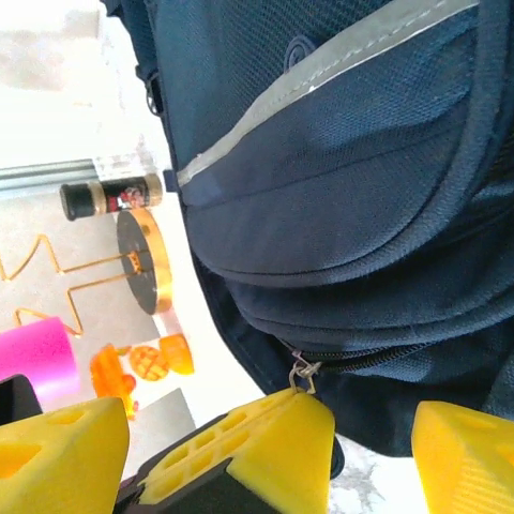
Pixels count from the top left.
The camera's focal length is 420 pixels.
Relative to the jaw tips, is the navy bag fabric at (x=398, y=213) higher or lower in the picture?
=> higher
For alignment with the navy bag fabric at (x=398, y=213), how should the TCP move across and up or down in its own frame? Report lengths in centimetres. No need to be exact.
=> 3 to the right / 4 up
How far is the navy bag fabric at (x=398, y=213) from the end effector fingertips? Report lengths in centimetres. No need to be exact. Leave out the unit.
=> 6
